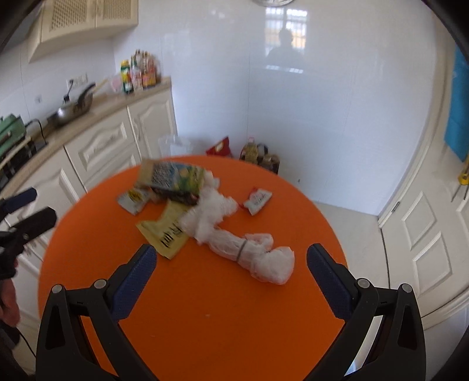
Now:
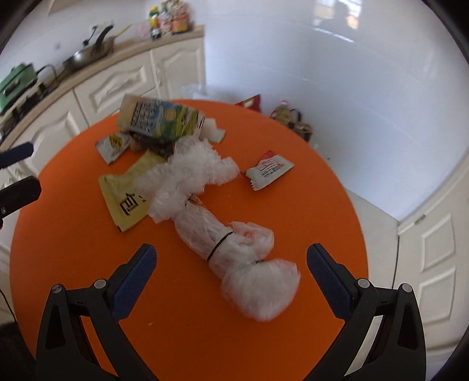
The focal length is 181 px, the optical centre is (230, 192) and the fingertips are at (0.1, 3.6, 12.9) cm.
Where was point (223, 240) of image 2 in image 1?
[244, 244]
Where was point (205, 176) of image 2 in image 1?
[221, 211]
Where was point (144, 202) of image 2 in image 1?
[178, 237]
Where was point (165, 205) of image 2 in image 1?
[203, 233]
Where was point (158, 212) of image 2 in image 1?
[201, 237]
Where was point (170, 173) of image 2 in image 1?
[201, 212]
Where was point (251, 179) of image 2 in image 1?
[248, 208]
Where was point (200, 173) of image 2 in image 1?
[219, 209]
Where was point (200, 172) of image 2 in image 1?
[218, 209]
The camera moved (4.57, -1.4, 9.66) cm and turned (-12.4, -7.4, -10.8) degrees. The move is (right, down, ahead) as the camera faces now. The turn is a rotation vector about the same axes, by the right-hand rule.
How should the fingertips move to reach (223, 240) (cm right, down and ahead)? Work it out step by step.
Match in image 1: (244, 244)
Lens distortion: small
With the camera's turn undone = (244, 244) rotated by (12.4, 7.4, 10.8) degrees = (261, 208)
Shift in x = 261 - 223 = 38 px
Pixels from centre = 261 - 230 = 31 px
Depth = (focal length × move right - pixels from centre × move ahead) / shift = (181 × 4.57 - 31 × 9.66) / 38 = (827.17 - 299.46) / 38 = 527.71 / 38 = 13.9 cm
Right of the camera = (x - centre x) × depth / focal length = (223 - 230) × 13.9 / 181 = -0.5 cm
Down from the camera = (y - centre y) × depth / focal length = (240 - 192) × 13.9 / 181 = 3.7 cm
From the fingertips = (right, down, depth) - fingertips = (-0.5, 3.7, 13.9) - (0.1, 3.6, 12.9) = (-0.6, 0.1, 1.0) cm
Would closing now pinch that exact spot? maybe
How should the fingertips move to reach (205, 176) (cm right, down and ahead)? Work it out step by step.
Match in image 1: (221, 211)
Lens distortion: small
With the camera's turn undone = (221, 211) rotated by (12.4, 7.4, 10.8) degrees = (245, 172)
Shift in x = 245 - 205 = 40 px
Pixels from centre = 245 - 230 = 15 px
Depth = (focal length × move right - pixels from centre × move ahead) / shift = (181 × 4.57 - 15 × 9.66) / 40 = (827.17 - 144.9) / 40 = 682.27 / 40 = 17.1 cm
Right of the camera = (x - centre x) × depth / focal length = (205 - 230) × 17.1 / 181 = -2.4 cm
Down from the camera = (y - centre y) × depth / focal length = (176 - 192) × 17.1 / 181 = -1.5 cm
From the fingertips = (right, down, depth) - fingertips = (-2.4, -1.5, 17.1) - (0.1, 3.6, 12.9) = (-2.5, -5.1, 4.2) cm
Would closing now pinch that exact spot? no
